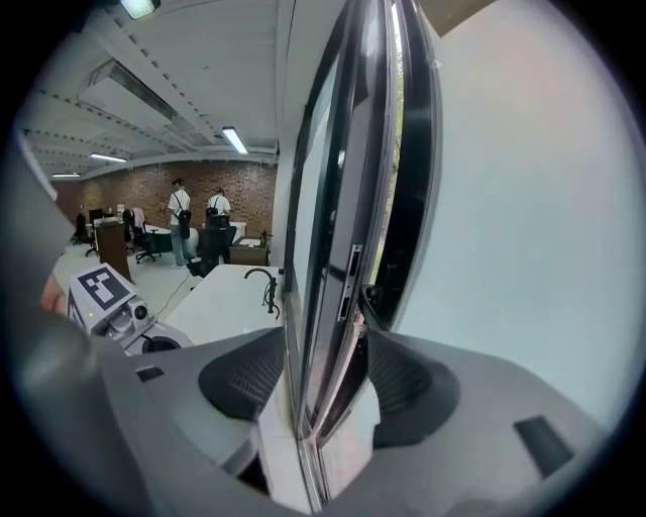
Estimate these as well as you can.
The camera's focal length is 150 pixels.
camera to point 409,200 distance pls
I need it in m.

0.184

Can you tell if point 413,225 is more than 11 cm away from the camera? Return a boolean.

True

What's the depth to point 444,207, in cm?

13.6

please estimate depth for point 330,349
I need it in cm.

29.3

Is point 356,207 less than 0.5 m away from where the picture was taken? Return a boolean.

True

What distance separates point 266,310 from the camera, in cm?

100.8

